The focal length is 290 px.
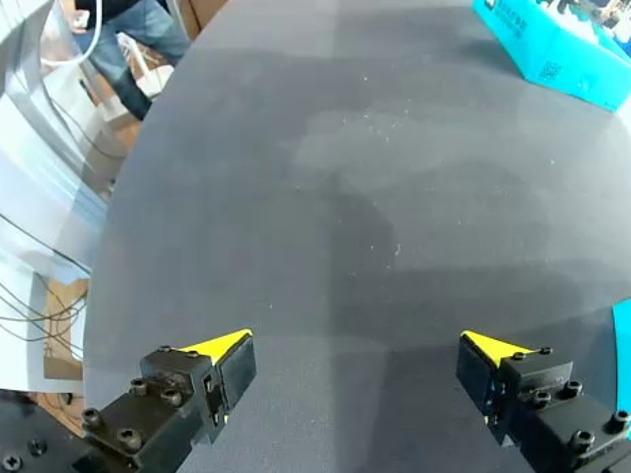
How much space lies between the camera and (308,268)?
260 millimetres

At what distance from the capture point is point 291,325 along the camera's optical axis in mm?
242

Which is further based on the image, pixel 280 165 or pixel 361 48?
pixel 361 48

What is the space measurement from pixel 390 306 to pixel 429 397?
9.1 cm

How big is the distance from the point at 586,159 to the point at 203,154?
1.850 ft

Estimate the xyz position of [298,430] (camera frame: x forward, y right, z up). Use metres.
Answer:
(0.205, -0.021, -0.166)

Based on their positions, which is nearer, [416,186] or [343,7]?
[416,186]

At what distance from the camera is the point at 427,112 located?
1.070 feet

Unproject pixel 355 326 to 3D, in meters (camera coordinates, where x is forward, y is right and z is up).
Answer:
(0.237, 0.033, -0.078)

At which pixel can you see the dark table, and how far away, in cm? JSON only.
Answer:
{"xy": [351, 169], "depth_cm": 29.7}

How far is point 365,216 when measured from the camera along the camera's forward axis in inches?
10.82

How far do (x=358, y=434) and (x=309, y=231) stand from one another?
0.192 metres

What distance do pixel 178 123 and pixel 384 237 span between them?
322mm

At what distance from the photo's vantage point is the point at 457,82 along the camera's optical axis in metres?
0.351

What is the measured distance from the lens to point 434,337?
225 mm

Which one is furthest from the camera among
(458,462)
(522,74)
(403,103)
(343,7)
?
(343,7)

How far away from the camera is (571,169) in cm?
28.0

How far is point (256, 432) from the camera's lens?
206 mm
